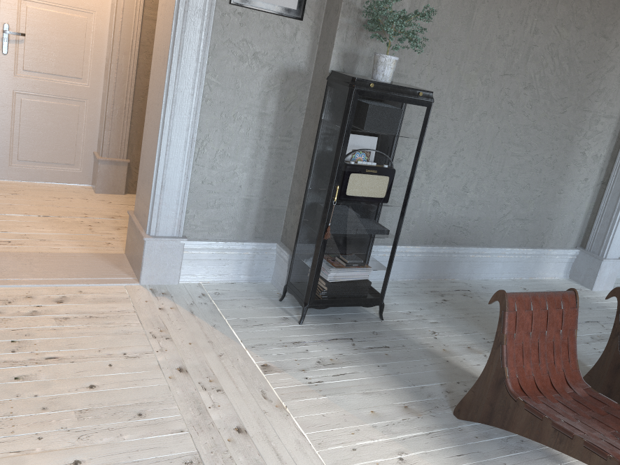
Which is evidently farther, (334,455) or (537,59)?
(537,59)

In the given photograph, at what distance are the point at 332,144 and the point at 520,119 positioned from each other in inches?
78.7

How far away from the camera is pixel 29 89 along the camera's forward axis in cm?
499

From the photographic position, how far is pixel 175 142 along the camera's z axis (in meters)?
3.60

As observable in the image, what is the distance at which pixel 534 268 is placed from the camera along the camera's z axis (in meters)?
5.40

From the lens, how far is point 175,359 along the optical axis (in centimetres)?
307

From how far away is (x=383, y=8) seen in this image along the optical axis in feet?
11.0

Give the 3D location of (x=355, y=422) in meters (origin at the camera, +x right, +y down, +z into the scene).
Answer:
(0.21, 0.88, 2.85)

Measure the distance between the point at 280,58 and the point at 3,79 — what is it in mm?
2489

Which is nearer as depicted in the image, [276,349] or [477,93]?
[276,349]

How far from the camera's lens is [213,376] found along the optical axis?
3.00 metres

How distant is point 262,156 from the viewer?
3892 millimetres

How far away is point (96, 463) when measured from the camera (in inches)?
91.0

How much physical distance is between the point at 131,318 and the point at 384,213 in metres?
1.55

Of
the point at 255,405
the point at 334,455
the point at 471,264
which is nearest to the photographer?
the point at 334,455

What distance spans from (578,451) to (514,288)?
2.75 m

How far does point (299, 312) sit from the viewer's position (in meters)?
3.86

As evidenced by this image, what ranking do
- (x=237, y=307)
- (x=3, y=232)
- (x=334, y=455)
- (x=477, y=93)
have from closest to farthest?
(x=334, y=455)
(x=237, y=307)
(x=3, y=232)
(x=477, y=93)

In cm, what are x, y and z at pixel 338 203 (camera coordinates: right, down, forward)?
(16, -16, 351)

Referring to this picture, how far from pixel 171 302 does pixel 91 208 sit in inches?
66.1

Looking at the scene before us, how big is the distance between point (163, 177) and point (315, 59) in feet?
3.82

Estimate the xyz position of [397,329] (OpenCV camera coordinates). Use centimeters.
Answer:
(55, 61, 389)
